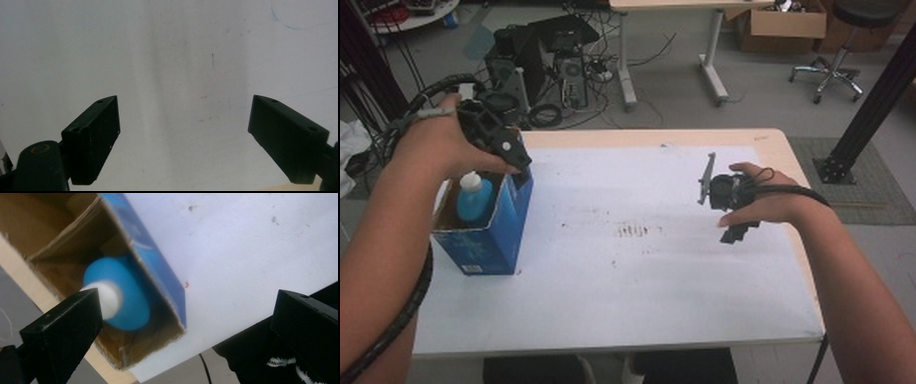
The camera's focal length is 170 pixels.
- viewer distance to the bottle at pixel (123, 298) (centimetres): 15.8
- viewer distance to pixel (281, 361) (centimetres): 41.8
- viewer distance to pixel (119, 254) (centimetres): 31.9
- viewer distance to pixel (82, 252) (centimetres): 25.3
